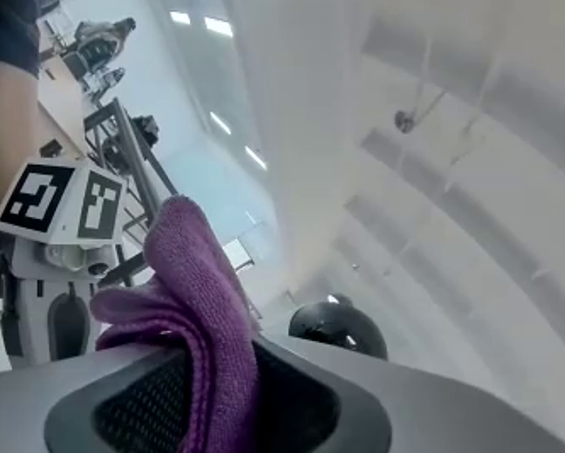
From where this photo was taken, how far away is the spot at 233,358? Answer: About 8.9 centimetres
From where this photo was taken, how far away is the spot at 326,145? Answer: About 413.0 centimetres
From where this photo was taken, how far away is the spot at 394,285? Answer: About 539.5 centimetres
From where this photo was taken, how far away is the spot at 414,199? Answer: About 398.2 centimetres
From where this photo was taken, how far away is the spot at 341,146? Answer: About 432.4 centimetres
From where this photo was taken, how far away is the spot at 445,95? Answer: About 247.8 centimetres
